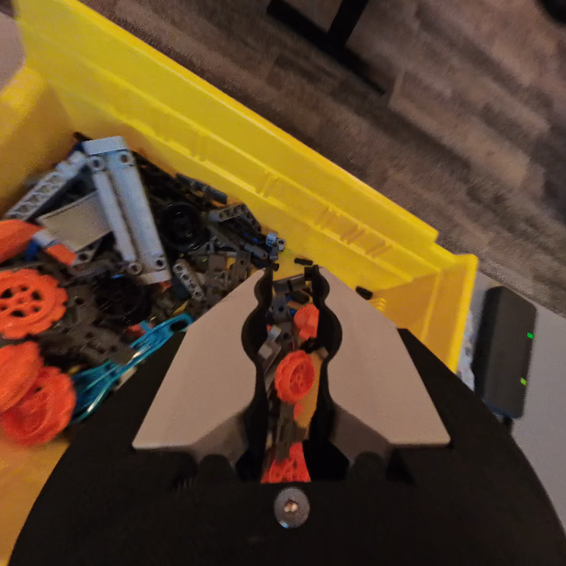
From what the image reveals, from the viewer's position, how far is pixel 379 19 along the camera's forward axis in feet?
4.663

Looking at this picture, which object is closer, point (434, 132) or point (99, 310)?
point (99, 310)

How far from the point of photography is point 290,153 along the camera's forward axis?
0.176 meters

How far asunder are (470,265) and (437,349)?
0.059 meters

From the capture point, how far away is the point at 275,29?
4.002 ft

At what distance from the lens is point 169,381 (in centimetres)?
7.8

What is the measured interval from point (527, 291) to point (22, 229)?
180.2cm

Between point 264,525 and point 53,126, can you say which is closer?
point 264,525

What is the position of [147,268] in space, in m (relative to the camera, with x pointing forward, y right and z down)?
(0.204, -0.089, -0.009)

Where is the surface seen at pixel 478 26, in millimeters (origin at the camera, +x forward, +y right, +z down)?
(1664, 1071, -1389)

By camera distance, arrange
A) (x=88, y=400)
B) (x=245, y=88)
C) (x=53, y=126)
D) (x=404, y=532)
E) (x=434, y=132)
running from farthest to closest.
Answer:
(x=434, y=132) → (x=245, y=88) → (x=53, y=126) → (x=88, y=400) → (x=404, y=532)

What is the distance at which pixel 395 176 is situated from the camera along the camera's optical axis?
4.176 ft

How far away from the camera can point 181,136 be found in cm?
19.3

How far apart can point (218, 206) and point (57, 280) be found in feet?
0.366

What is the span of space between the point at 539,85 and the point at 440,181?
1.121 metres

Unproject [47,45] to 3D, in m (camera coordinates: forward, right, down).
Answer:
(0.170, -0.122, -0.123)

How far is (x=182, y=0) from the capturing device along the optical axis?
111.1cm

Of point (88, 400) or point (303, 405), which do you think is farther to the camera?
point (303, 405)

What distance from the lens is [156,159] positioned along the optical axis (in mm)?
217

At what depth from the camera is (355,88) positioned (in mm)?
1296

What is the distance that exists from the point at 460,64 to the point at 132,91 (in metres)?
1.972

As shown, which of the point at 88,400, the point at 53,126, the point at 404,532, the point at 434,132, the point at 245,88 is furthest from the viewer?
the point at 434,132

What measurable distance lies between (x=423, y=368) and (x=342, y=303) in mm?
35
